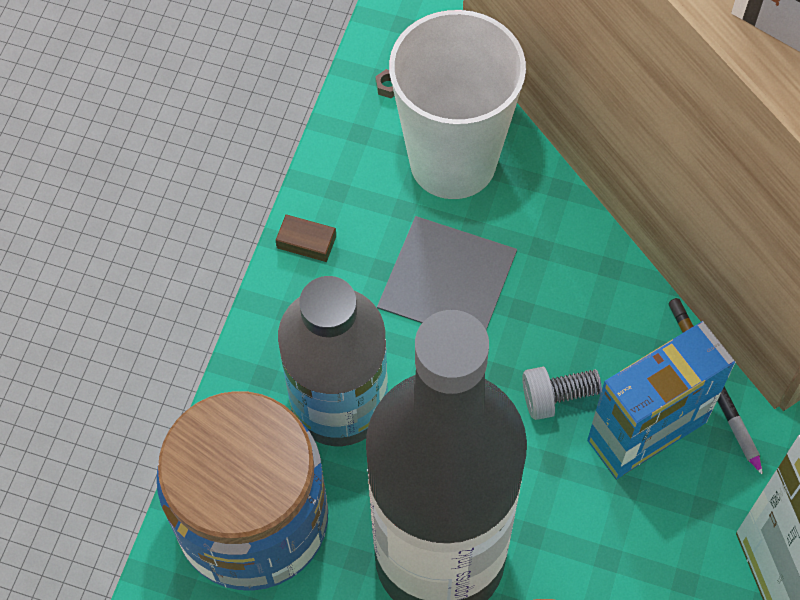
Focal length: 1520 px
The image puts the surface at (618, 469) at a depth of 89 centimetres.
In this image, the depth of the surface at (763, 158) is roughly 78 centimetres.
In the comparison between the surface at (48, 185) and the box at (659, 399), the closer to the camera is the box at (659, 399).
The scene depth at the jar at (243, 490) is 80 centimetres.
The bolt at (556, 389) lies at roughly 91 centimetres from the camera.
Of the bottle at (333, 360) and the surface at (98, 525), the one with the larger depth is the surface at (98, 525).
